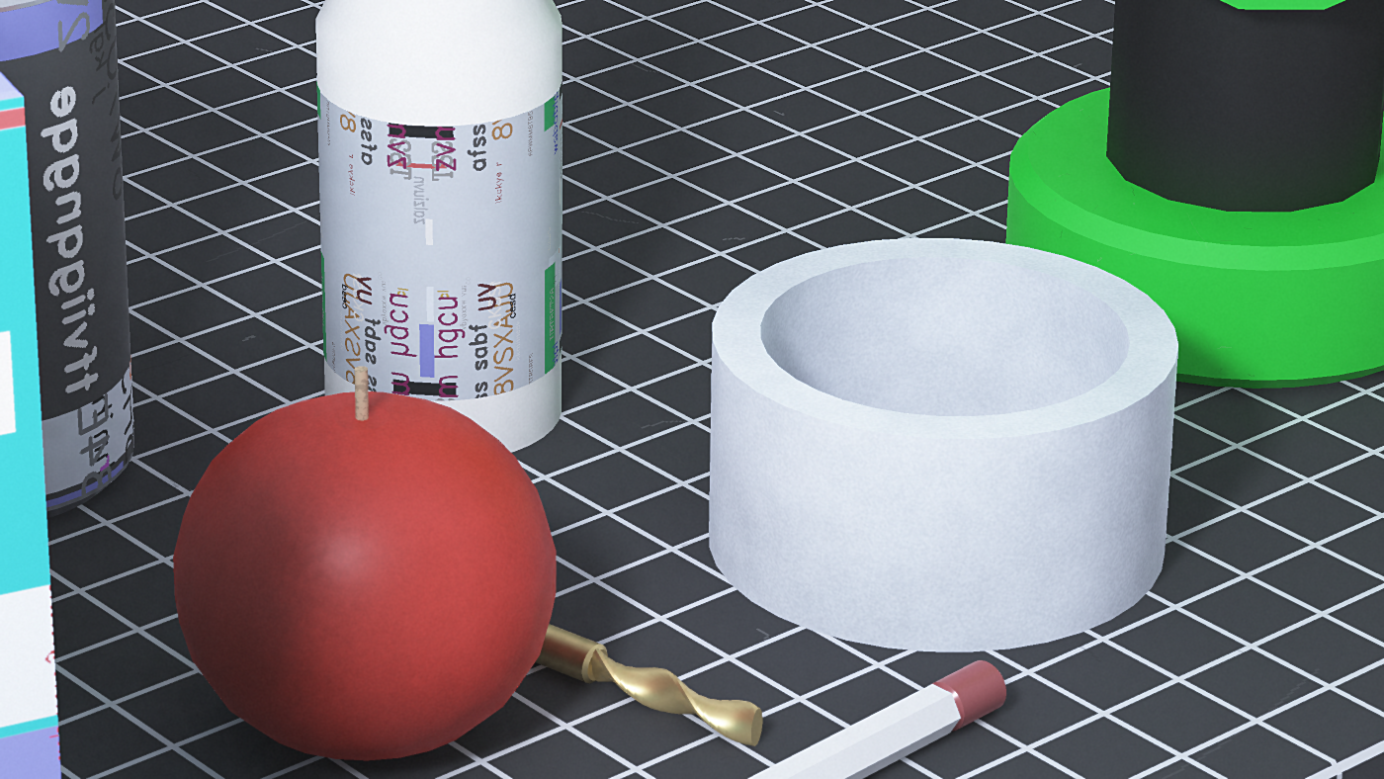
- How about the roll of tape, does it exceed 170 mm across?
- No
- What's the distance from my viewpoint to the drill bit? Tell me briefly.
- The depth is 904 mm.
- what is distance of the roll of tape to the camera
Tell me briefly.
- That's 912 mm.
